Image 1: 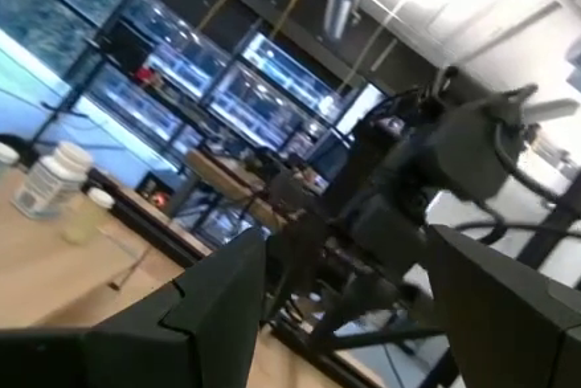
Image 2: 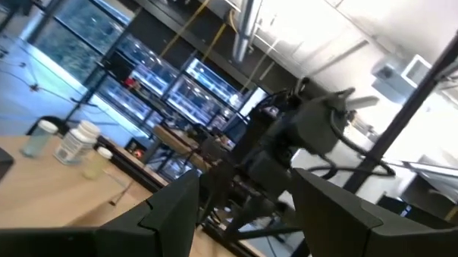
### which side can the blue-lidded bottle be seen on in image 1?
left

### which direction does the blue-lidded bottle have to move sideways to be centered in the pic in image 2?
right

